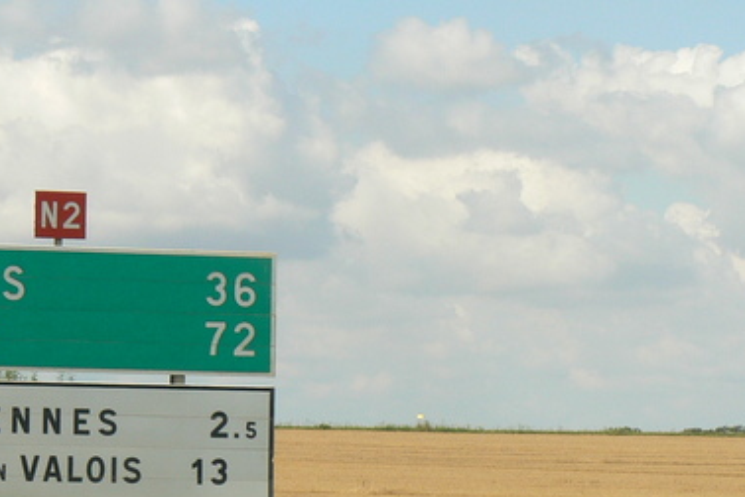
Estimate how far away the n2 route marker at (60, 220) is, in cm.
3340.0
